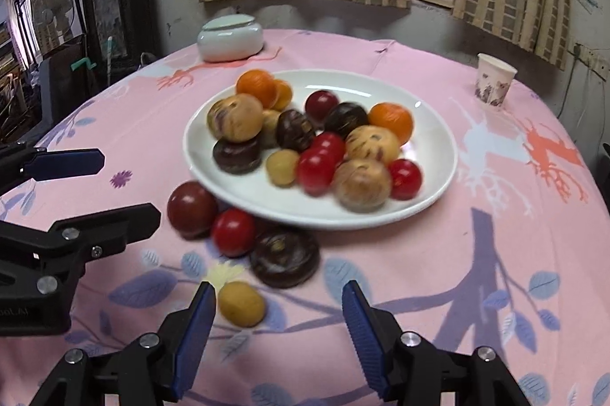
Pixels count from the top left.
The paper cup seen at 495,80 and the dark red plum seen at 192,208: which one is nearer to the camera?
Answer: the dark red plum
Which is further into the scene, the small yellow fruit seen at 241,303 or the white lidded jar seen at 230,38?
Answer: the white lidded jar
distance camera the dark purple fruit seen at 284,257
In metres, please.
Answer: around 0.161 metres
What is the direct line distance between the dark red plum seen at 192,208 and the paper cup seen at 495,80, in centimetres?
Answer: around 45.7 centimetres
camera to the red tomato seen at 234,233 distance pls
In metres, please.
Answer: around 0.170 metres
